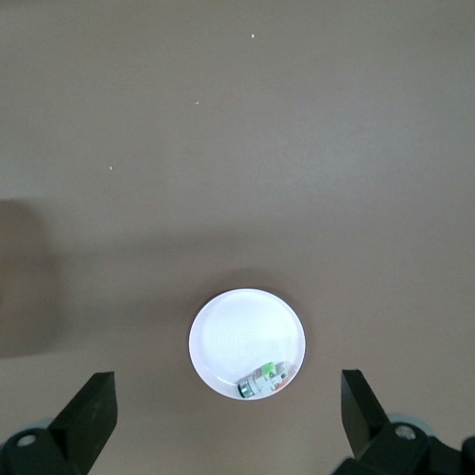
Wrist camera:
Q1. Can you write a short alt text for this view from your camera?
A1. A robot gripper above a plain surface with a small labelled item on a round white plate.

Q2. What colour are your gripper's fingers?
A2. Black

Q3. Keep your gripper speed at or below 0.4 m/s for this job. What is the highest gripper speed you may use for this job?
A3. The highest gripper speed allowed is 0.4 m/s.

Q4. Any idea how wide the item at (242, 332) is? Reply in plain English.
A4. Around 187 millimeters across.

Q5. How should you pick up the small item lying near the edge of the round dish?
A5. Grip it gently across its narrow sides

